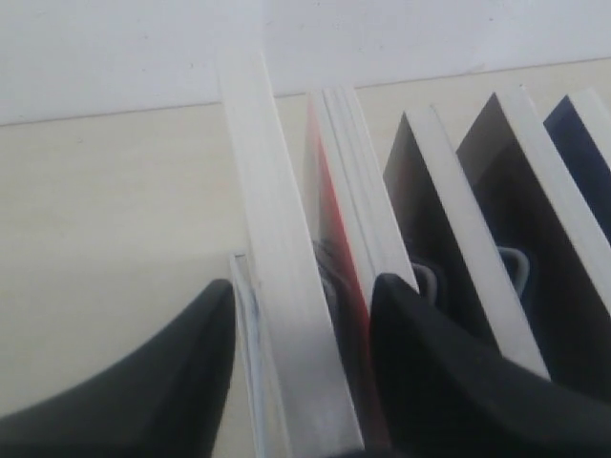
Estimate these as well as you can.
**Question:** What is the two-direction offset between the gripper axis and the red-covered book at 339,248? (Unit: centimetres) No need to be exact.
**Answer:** right 1 centimeter; up 1 centimeter

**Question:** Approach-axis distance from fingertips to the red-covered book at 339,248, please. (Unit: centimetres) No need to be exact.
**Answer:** about 4 centimeters

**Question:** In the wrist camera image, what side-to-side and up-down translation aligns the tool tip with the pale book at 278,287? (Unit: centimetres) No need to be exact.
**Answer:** left 1 centimeter; up 0 centimeters

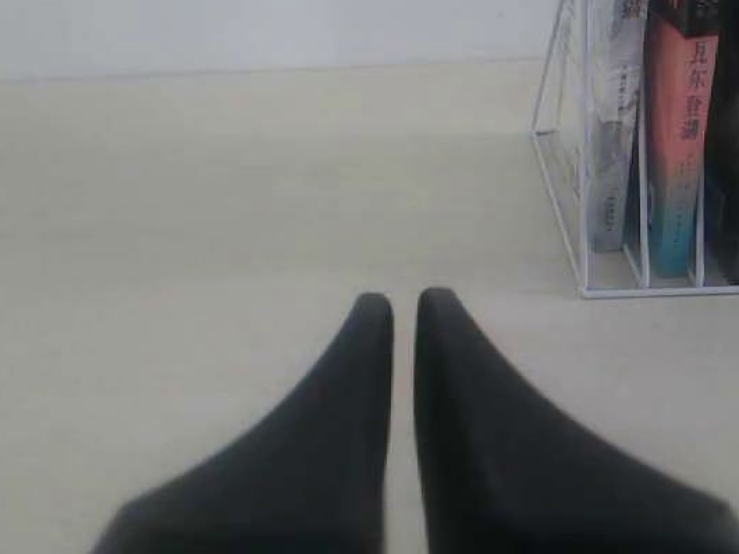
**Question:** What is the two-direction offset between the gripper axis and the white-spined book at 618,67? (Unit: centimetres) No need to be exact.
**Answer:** right 11 centimeters; up 1 centimeter

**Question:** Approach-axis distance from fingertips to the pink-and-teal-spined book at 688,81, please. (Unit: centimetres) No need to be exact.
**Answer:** about 23 centimeters

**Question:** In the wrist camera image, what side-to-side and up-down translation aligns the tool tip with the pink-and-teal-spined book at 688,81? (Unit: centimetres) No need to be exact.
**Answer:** right 14 centimeters; up 0 centimeters

